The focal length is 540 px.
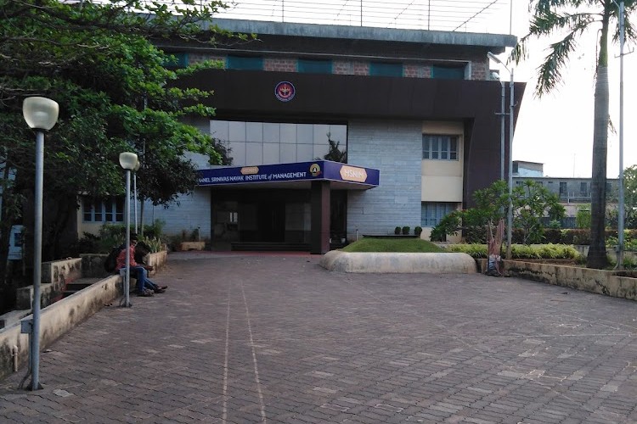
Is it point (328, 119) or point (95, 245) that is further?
point (328, 119)

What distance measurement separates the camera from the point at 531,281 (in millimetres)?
15445

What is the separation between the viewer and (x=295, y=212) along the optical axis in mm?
31734

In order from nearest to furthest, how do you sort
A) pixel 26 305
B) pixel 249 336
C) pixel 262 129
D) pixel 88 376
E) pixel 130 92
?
pixel 88 376 < pixel 249 336 < pixel 26 305 < pixel 130 92 < pixel 262 129

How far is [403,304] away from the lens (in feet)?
34.7

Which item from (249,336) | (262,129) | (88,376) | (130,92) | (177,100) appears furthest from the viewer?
(262,129)

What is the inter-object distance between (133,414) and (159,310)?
17.5 feet

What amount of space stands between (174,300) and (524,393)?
300 inches

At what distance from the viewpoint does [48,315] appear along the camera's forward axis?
6918mm

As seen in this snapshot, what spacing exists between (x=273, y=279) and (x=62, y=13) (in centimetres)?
1005

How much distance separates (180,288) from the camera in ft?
42.0

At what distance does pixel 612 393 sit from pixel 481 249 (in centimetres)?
1392

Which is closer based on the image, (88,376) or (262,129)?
(88,376)

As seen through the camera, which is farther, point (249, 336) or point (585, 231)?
point (585, 231)

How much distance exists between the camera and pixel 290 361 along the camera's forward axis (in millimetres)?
6160

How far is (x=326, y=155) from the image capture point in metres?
30.1

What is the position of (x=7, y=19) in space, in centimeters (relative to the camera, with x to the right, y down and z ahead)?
(-339, -210, 585)

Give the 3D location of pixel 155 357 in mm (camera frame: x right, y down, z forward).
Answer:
(-1925, 1715, 6324)

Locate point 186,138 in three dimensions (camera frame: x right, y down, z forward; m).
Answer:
(-3.66, -2.04, 14.90)

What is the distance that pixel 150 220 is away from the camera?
2875 cm

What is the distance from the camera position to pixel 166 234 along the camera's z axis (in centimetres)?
2864

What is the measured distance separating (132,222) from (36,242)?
2192 cm

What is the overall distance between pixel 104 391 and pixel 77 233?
81.8 feet
